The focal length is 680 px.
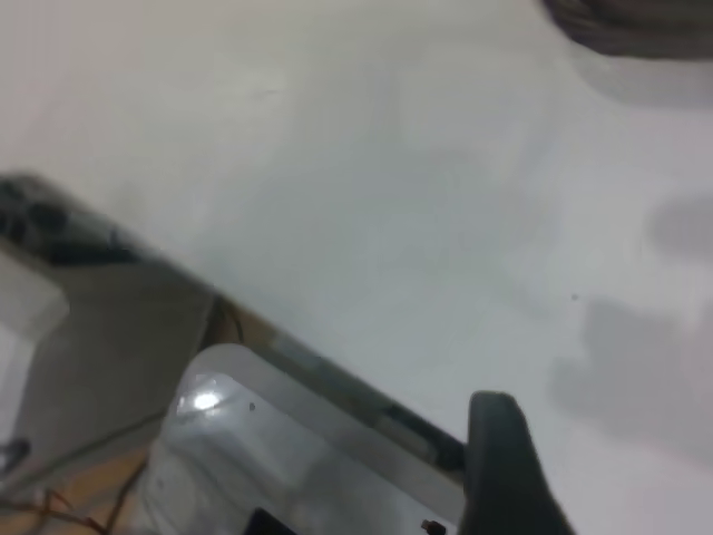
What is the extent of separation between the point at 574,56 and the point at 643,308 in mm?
114

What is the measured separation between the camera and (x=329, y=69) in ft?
1.144

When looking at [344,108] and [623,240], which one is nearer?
[623,240]

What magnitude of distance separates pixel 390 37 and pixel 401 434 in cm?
48.8

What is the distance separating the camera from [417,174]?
33.0 centimetres

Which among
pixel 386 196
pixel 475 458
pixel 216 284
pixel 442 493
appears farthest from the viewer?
pixel 442 493

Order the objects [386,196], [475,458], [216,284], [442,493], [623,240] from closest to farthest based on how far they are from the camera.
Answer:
[475,458]
[623,240]
[386,196]
[216,284]
[442,493]

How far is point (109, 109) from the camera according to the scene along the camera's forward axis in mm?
407

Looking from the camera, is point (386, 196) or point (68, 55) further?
point (68, 55)

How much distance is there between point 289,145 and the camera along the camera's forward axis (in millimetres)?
359

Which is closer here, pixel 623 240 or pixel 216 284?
pixel 623 240

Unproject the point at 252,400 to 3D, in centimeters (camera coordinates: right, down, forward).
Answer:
(-10.6, 13.8, 73.1)

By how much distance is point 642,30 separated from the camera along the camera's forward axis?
28.2cm

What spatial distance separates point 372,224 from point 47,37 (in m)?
0.249

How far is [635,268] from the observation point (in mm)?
291

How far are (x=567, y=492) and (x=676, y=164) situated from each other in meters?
0.150

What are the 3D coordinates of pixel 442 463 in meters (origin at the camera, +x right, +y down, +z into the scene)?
(0.095, 0.196, 0.702)

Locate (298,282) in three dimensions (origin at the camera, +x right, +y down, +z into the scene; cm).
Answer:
(-2.8, 0.5, 35.9)

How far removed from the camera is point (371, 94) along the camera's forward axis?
13.35 inches

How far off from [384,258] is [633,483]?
0.150 metres

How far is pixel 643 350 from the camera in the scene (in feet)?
0.953

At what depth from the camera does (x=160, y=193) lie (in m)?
0.394

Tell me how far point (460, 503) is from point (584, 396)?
397 mm
